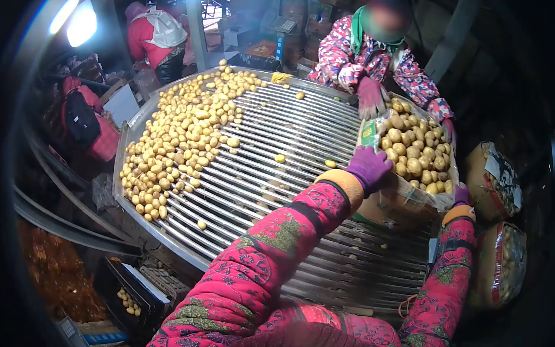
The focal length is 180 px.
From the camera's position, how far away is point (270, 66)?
4.187ft

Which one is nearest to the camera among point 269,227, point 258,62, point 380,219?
point 269,227

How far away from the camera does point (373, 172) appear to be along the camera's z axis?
1.124ft

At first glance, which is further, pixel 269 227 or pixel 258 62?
pixel 258 62

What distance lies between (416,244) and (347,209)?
523 millimetres

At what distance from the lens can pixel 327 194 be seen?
0.30m

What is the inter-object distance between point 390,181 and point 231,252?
37.9 centimetres

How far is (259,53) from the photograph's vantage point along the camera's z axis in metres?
1.49

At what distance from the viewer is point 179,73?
1466 mm

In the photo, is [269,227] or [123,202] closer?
[269,227]

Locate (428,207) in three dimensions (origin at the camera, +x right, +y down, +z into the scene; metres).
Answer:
(0.401, 0.091, 0.351)

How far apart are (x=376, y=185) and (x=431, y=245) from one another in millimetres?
218

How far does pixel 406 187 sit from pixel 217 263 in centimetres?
43.6

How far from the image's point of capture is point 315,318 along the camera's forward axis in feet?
0.68

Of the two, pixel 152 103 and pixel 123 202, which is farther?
pixel 152 103

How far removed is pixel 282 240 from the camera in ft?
0.80

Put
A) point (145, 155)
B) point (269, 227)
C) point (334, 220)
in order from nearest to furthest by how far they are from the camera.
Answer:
point (269, 227) < point (334, 220) < point (145, 155)

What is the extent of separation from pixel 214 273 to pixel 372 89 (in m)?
0.63

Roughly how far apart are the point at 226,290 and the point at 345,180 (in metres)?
0.26

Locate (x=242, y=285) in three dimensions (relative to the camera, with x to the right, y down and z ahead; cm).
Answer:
(-4.4, 13.6, 18.7)

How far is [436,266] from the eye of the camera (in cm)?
23.3

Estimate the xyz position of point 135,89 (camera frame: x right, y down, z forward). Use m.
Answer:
(-1.587, -0.929, 1.365)

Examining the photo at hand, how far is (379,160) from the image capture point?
35.0 cm
